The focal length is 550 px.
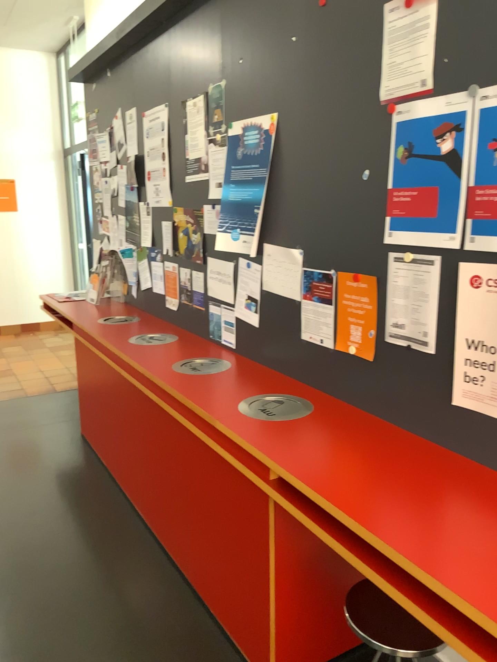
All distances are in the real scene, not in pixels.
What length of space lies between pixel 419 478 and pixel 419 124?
101cm

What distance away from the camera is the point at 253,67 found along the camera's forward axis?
92.8 inches

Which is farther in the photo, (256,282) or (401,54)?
(256,282)

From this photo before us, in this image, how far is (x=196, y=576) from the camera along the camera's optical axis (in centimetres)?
226

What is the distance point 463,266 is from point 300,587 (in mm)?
1163

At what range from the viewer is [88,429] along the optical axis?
3693mm

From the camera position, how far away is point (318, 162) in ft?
6.72

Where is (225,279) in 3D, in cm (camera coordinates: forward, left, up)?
(279, 11, 22)

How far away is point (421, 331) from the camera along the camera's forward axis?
5.59ft

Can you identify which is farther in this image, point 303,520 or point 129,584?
point 129,584

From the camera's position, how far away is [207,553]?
2143 millimetres

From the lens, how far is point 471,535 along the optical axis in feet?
4.04

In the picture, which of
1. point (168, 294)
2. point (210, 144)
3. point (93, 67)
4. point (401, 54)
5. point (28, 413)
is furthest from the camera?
point (28, 413)

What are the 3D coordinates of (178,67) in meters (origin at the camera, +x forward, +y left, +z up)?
(3.01, 0.37, 1.40)

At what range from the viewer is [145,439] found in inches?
104

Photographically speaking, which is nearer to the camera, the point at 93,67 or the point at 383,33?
the point at 383,33

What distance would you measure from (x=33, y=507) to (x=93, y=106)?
3.05m

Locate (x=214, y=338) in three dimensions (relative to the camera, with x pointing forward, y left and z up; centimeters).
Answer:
(295, 17, -8)

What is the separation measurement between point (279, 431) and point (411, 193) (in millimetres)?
861

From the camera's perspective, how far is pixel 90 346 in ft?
10.7

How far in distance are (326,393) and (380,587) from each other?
3.16 feet

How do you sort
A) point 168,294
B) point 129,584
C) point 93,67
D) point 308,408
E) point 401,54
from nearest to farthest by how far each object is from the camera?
point 401,54 → point 308,408 → point 129,584 → point 168,294 → point 93,67

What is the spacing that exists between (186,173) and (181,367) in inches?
45.8
